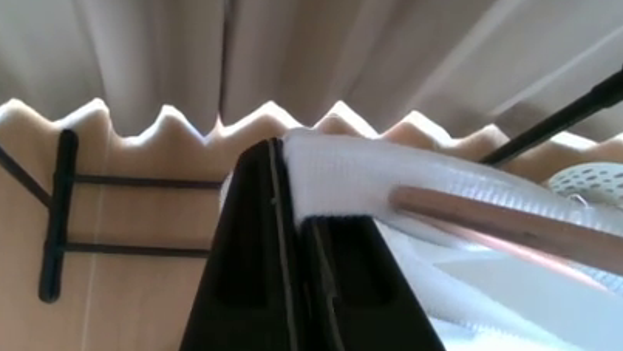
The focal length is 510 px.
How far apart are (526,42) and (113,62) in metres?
0.721

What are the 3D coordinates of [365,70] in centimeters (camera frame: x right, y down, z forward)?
(10.2, -20.7, 100.9)

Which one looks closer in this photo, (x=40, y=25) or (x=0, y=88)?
(x=40, y=25)

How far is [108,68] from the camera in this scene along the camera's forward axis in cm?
93.3

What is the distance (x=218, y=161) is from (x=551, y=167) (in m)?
0.805

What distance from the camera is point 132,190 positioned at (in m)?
1.170

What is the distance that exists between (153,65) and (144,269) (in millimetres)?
468

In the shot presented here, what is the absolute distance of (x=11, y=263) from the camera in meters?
1.068

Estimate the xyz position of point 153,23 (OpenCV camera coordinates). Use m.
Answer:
(-0.280, -0.269, 0.861)

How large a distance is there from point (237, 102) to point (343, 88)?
23.6 cm

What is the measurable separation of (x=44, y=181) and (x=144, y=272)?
330 mm

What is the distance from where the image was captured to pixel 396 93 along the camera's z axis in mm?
1050

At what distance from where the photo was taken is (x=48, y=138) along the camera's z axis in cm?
115.9

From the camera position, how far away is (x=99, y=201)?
1.146m

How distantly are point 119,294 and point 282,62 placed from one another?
0.631 meters

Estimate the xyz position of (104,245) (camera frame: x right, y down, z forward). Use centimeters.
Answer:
(-48.4, 16.2, 111.8)

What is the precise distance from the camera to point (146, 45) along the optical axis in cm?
91.3

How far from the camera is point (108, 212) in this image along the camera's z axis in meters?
1.144

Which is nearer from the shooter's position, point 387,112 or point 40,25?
point 40,25

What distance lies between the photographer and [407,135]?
1277mm
